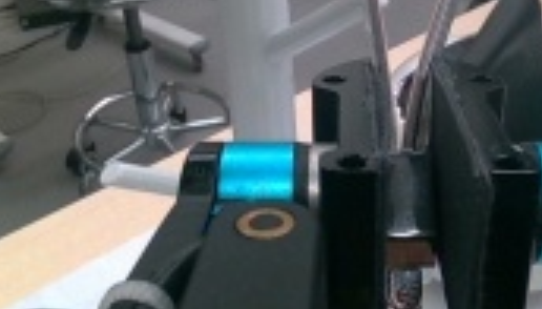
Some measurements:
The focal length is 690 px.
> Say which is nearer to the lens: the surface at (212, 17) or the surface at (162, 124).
The surface at (162, 124)
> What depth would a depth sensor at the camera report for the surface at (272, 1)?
0.19 meters
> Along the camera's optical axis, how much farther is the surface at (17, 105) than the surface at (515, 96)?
1.43 meters
